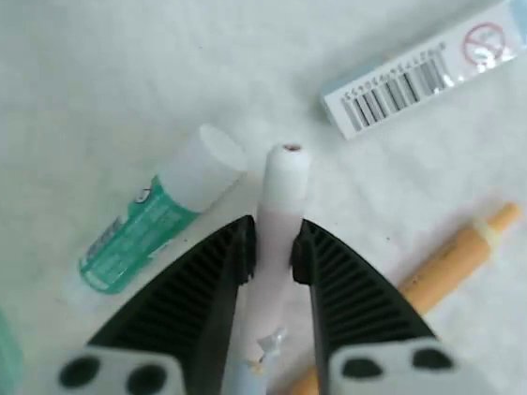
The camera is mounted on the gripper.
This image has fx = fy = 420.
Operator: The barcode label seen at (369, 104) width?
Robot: 1.1 centimetres.
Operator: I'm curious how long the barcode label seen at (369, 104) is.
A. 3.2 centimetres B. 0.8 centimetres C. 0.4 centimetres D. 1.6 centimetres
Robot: A.
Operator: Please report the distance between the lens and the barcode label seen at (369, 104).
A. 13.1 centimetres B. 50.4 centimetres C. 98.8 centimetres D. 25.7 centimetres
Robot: A.
